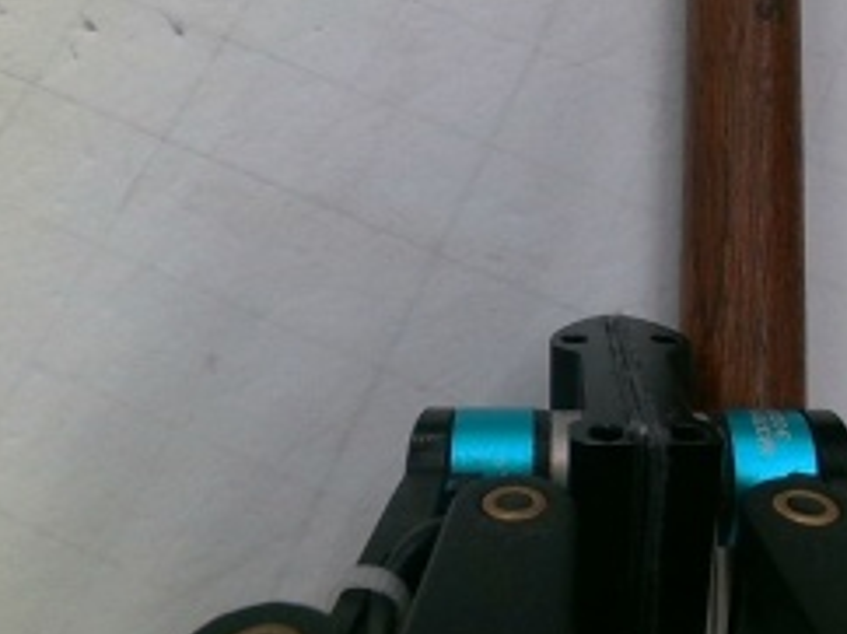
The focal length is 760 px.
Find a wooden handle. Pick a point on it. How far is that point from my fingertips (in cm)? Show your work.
Where the fingertips would meet: at (604, 397), depth ≈ 11.4 cm
Wooden handle: at (743, 292), depth ≈ 9.1 cm
Ahead = object depth - fingertip depth = 9.1 - 11.4 = -2.3 cm
Right of the fingertips ≈ 1.5 cm
Down from the fingertips ≈ -1.4 cm
Total distance = sqrt(ahead^2 + right^2 + down^2) = sqrt((-2.3)^2 + 1.5^2 + (-1.4)^2) = 3.1 cm
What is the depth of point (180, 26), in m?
0.124
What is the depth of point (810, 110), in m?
0.126
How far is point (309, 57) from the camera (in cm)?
12.3
